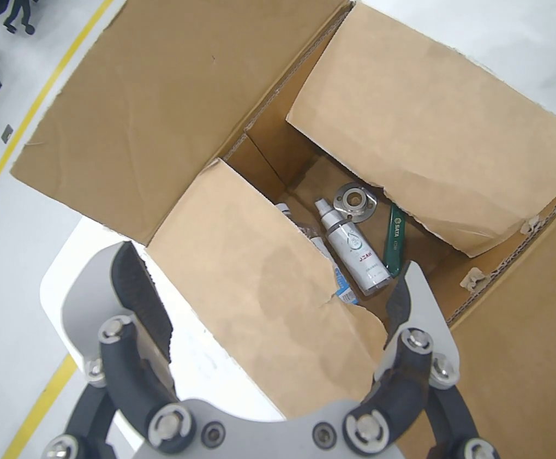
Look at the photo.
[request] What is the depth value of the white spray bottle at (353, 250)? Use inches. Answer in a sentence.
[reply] Measured from the camera, the white spray bottle at (353, 250) is 12.6 inches away.
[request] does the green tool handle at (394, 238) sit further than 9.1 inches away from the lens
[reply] yep
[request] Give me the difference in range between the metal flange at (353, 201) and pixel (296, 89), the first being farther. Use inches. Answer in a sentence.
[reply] From the viewpoint, the metal flange at (353, 201) is farther than pixel (296, 89) by approximately 4.0 inches.
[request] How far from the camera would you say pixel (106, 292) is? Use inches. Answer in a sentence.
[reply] Pixel (106, 292) has a depth from the camera of 3.2 inches.
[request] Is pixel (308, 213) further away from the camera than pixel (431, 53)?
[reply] yep
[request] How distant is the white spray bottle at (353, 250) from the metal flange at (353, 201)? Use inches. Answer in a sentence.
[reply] In the real scene, the metal flange at (353, 201) and the white spray bottle at (353, 250) are separated by 3.1 inches, point to point.
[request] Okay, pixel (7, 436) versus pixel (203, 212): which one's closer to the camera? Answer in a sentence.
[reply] In the depth comparison of pixel (7, 436) and pixel (203, 212), the closer one is pixel (203, 212).
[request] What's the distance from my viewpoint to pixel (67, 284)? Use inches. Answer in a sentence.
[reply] From where the picture was taken, pixel (67, 284) is about 19.2 inches away.
